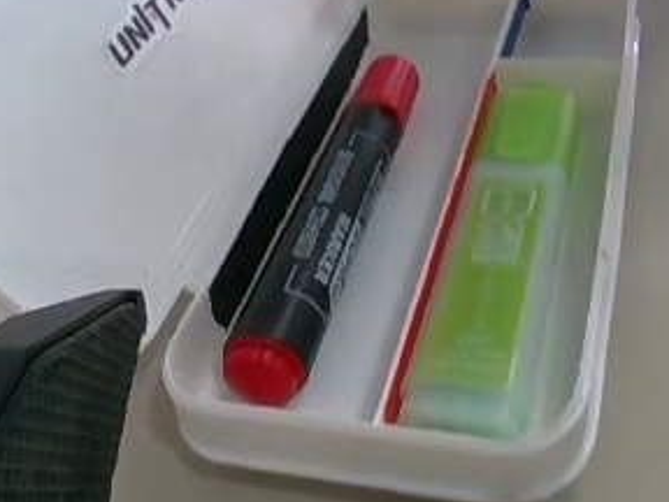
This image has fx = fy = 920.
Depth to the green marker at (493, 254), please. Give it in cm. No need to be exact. 20 cm
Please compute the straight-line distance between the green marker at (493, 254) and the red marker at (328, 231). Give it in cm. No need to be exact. 4 cm
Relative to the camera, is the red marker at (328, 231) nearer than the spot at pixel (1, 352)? no
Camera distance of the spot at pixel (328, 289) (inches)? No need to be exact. 8 in
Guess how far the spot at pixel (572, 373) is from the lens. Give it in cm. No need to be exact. 19 cm
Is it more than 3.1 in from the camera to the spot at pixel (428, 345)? yes
